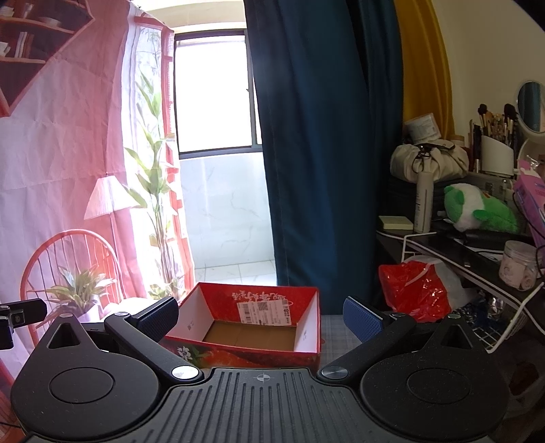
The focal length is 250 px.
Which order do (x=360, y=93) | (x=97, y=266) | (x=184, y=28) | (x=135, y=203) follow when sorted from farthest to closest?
(x=184, y=28)
(x=135, y=203)
(x=97, y=266)
(x=360, y=93)

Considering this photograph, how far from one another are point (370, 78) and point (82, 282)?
40.22 inches

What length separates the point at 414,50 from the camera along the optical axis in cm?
62.2

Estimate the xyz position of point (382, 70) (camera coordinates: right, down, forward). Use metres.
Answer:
(0.376, -0.518, 0.590)

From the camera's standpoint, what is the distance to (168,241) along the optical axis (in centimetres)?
110.4

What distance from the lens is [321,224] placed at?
0.627m

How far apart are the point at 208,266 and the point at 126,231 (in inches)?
61.24

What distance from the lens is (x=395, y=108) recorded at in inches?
25.61

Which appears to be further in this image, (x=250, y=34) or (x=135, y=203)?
(x=135, y=203)

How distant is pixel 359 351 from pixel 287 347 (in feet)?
1.766

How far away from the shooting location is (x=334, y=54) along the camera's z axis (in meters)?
0.457

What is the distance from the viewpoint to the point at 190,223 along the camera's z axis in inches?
87.98

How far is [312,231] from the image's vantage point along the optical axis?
2.123 ft

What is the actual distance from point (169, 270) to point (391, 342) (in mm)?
1150

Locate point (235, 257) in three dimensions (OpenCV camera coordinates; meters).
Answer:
(-0.227, 0.173, 2.363)

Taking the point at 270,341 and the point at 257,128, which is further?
the point at 257,128

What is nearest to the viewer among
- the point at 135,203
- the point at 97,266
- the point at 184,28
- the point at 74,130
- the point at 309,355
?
the point at 309,355

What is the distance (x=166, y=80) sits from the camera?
3.220 ft

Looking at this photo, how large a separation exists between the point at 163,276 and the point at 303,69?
3.179 ft

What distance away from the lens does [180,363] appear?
6.1 centimetres

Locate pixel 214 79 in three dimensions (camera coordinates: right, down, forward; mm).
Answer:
(-424, -1470, 1999)

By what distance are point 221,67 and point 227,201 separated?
1.297 metres
